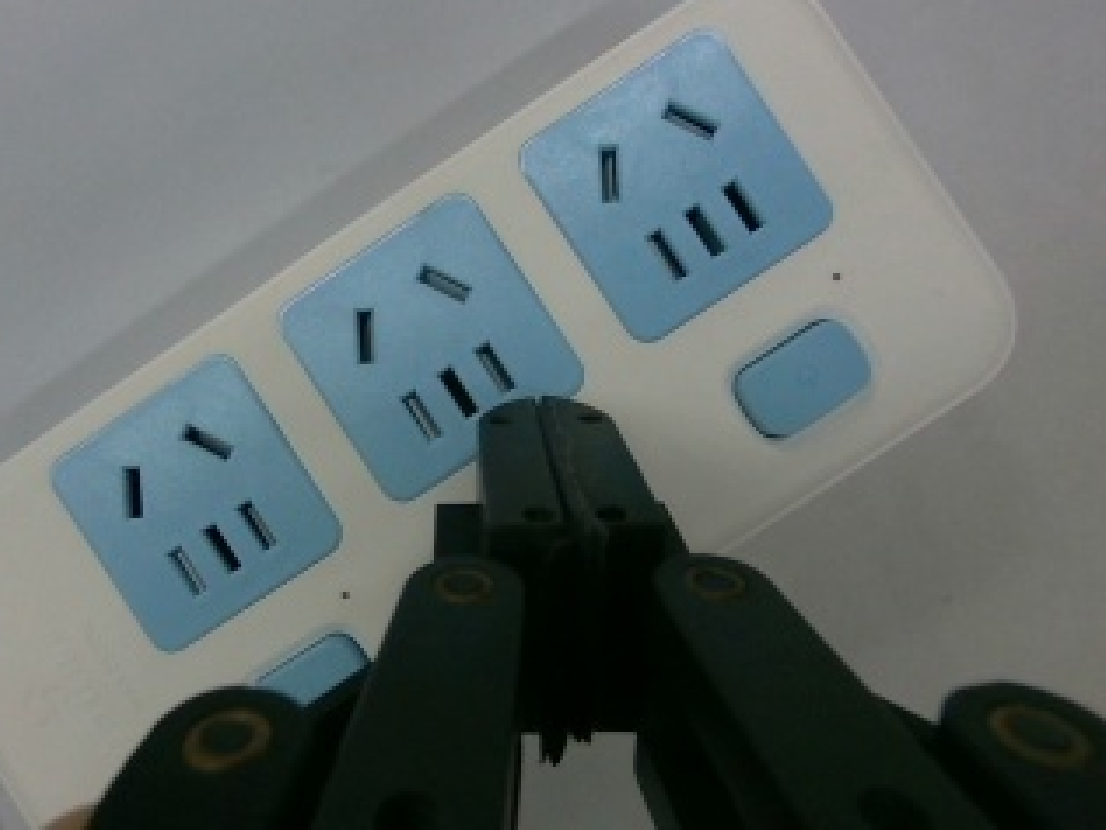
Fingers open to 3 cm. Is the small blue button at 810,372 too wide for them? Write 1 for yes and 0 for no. 0
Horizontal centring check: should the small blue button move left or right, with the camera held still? left
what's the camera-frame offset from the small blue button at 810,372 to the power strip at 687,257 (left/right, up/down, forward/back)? 1.7 cm to the left; 1.7 cm up; 0.2 cm forward
